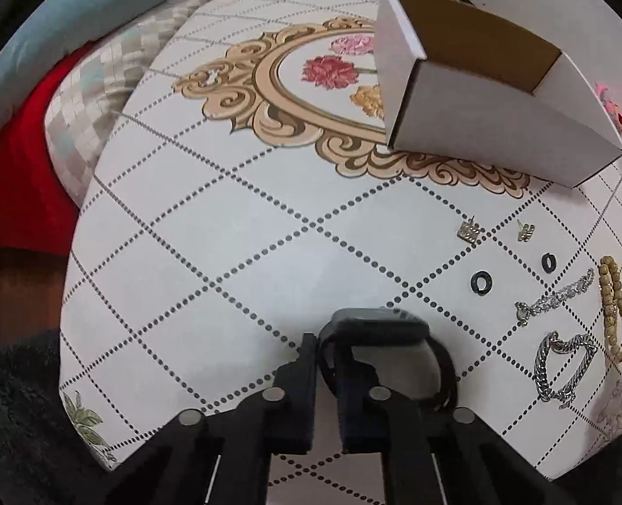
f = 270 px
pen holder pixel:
pen holder not found
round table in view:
yes
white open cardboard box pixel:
488,103
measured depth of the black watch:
113 mm
